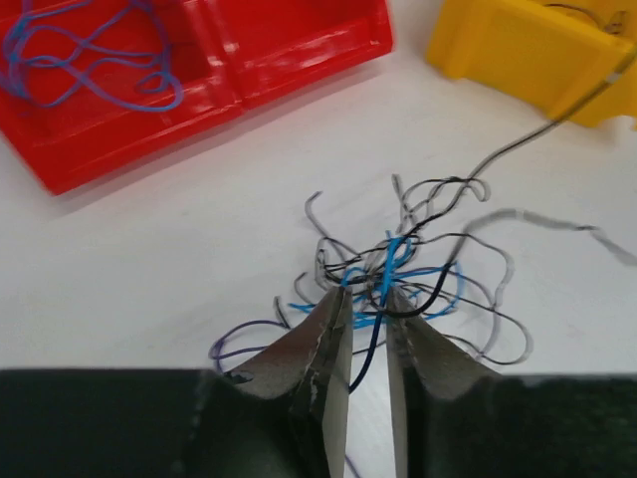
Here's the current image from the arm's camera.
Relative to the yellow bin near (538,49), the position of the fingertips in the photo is lower.
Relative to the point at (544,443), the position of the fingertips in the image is higher.
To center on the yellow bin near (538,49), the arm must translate right.
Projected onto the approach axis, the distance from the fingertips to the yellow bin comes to 21.3 centimetres.
